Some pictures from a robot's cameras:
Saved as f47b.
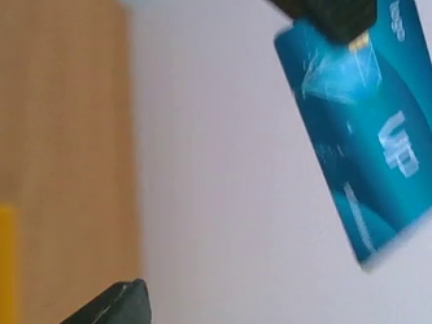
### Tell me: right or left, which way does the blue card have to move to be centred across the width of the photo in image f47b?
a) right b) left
b)

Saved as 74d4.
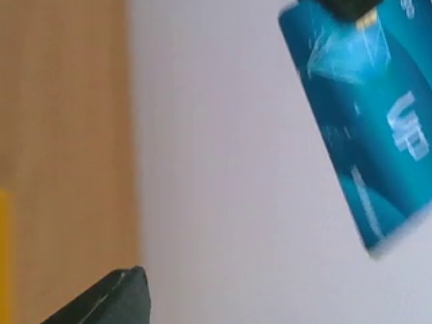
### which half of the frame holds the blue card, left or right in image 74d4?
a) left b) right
b)

